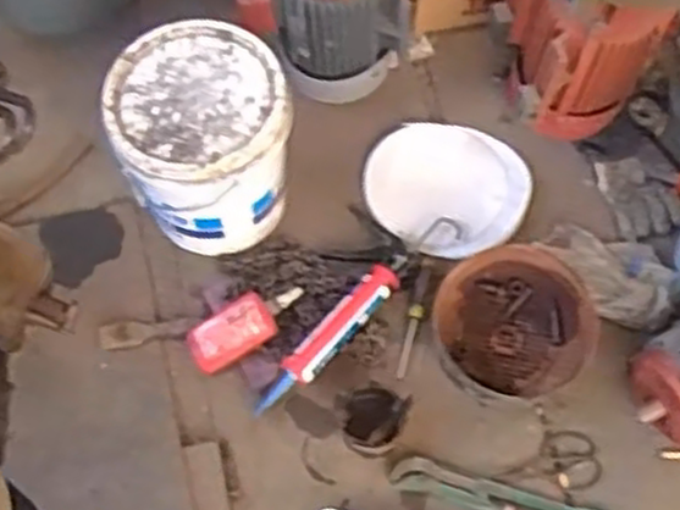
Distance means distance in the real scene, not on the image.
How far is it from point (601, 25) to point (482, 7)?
38.0 cm

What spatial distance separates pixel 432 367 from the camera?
156.0cm

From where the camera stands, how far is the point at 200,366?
1566 millimetres

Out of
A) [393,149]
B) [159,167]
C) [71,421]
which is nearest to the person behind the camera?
[159,167]

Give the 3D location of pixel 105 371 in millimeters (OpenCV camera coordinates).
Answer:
(-389, 193, 1573)

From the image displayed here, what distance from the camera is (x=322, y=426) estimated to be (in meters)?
1.53

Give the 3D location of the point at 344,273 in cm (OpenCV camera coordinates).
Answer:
(0.8, 3.2, 161.5)

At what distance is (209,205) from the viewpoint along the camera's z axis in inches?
58.28

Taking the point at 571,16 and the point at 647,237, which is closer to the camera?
the point at 571,16

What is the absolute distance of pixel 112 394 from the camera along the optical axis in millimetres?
1563

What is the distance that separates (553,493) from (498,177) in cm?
54.8

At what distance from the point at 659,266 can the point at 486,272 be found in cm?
28.6

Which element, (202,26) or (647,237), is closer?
(202,26)

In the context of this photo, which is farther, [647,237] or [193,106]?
[647,237]

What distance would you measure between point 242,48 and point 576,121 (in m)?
0.61

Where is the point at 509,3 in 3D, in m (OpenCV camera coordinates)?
(0.287, -0.427, 1.638)

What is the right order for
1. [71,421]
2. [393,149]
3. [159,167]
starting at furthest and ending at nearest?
[393,149], [71,421], [159,167]

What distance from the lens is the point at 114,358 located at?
5.180 ft

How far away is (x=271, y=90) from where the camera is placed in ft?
4.78

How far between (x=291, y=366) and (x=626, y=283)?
1.898 ft

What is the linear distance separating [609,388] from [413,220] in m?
0.43

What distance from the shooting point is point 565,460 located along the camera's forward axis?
150.6 cm

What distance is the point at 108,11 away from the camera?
1.76 metres
